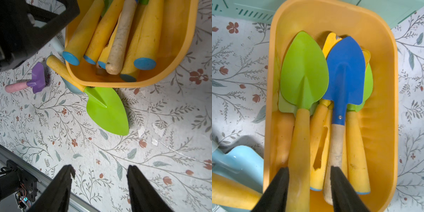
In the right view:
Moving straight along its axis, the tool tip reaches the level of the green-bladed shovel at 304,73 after 101 millimetres.
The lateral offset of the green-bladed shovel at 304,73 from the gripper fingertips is 4 millimetres left.
